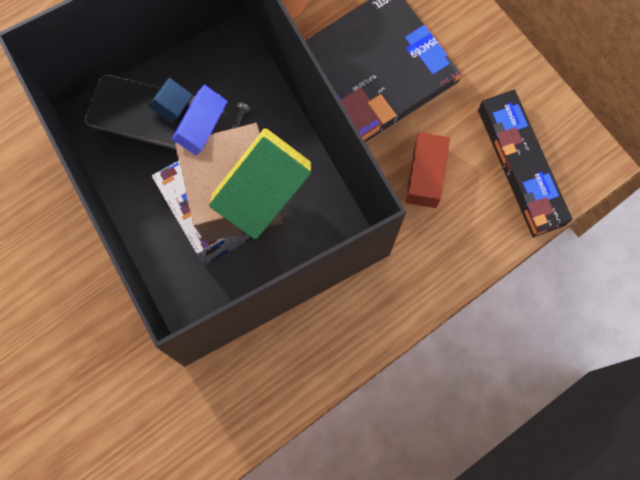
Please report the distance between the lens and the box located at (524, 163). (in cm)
About 119 cm from the camera.
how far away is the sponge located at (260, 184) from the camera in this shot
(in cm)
I'd estimate 100 cm.
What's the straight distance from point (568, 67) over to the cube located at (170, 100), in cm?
Straight line: 81 cm.
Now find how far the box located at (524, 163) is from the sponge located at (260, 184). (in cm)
It's about 39 cm.
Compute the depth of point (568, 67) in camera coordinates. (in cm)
The camera is 163 cm from point (568, 67).
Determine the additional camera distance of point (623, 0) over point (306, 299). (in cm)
19 cm farther.
